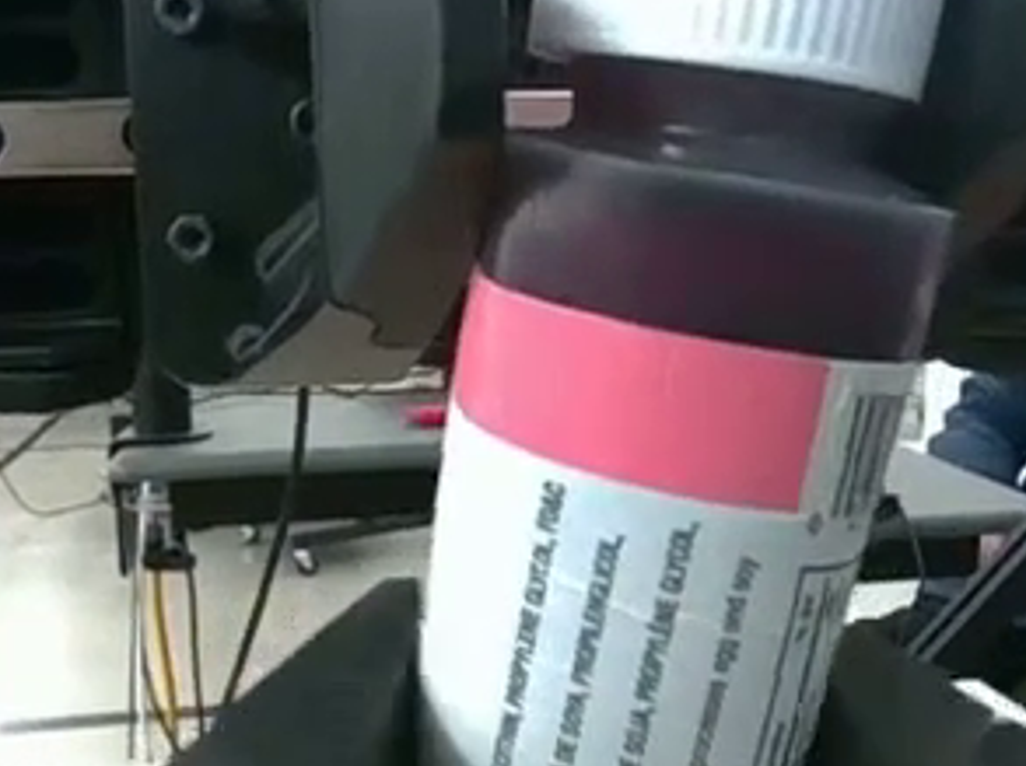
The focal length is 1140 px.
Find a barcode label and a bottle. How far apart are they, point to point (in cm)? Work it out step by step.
Barcode label: at (877, 410), depth ≈ 7.0 cm
Bottle: at (709, 264), depth ≈ 6.4 cm
Difference across the image ≈ 1.4 cm
Depth difference = 7.0 − 6.4 = 0.6 cm
Distance = √(difference across the image² + depth difference²) = √(1.4² + 0.6²) = 1.5 cm
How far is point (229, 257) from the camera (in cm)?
12.7
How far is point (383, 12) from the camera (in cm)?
7.1
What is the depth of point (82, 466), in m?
4.760
